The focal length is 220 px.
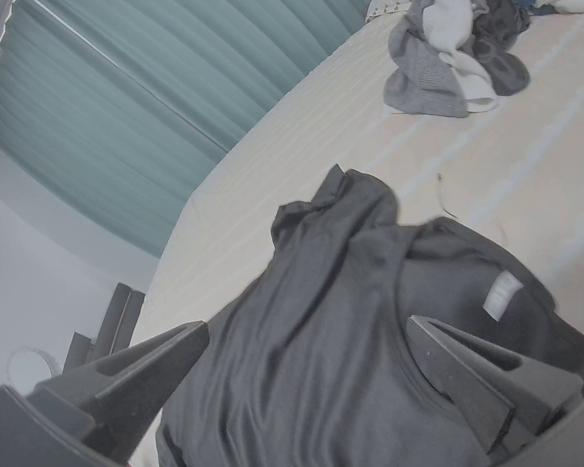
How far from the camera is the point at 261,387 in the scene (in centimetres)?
21.9

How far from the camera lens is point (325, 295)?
22.9cm

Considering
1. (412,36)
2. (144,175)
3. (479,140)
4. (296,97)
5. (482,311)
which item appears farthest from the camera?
(144,175)

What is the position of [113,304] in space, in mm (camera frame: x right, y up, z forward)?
(-1741, -726, 1760)

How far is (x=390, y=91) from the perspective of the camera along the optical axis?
0.28m

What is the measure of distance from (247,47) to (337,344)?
154.8cm

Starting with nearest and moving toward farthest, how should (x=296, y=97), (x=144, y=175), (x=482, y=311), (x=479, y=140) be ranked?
(x=482, y=311) → (x=479, y=140) → (x=296, y=97) → (x=144, y=175)

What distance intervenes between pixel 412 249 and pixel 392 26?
2.625 feet

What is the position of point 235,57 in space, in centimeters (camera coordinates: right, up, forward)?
(-36.7, 108.9, 109.7)

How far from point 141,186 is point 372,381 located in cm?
211.1

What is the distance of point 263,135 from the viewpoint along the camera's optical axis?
82.0 centimetres

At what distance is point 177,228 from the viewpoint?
1.20 m

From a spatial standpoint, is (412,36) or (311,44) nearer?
(412,36)

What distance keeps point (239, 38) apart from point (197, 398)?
5.319ft

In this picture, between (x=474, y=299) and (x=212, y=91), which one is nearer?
(x=474, y=299)

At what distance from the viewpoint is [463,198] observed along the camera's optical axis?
0.17 metres

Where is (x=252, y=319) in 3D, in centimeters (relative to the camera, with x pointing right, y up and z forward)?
(-5.2, -11.5, 28.4)

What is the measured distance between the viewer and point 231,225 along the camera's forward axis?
544 millimetres

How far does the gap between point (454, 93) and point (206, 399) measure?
519 millimetres

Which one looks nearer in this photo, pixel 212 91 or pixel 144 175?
pixel 212 91

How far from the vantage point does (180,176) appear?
1648 mm

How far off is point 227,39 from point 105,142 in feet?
4.05

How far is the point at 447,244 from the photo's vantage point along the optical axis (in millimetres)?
149
